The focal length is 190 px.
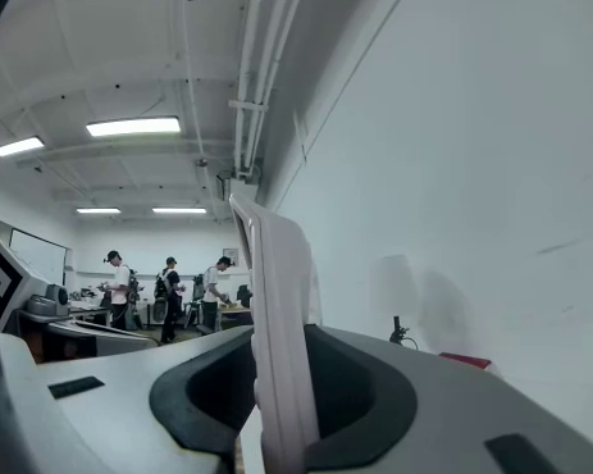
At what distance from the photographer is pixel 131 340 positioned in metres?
0.13

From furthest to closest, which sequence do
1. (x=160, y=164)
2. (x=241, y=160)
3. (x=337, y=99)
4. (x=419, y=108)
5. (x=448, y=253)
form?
(x=160, y=164) > (x=241, y=160) > (x=337, y=99) > (x=419, y=108) > (x=448, y=253)

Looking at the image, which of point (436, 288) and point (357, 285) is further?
point (357, 285)

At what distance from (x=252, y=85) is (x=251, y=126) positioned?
520 mm

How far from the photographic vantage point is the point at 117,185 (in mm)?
3405

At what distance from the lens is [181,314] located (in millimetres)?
4241

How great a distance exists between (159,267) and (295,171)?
14.856 feet

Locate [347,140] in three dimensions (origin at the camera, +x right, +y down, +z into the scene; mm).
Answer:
(296, -554, 1013)

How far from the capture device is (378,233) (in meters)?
0.80

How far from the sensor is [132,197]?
385.1 centimetres

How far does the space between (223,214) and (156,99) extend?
305.5cm

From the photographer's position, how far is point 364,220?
895 mm

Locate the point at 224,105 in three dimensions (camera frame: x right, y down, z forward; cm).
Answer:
(-107.4, -195.4, 242.4)

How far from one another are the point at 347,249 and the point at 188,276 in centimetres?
469.1

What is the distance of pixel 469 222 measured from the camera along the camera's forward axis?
420mm

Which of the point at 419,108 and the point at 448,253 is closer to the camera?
the point at 448,253

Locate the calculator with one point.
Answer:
(274, 336)

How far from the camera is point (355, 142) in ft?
3.08
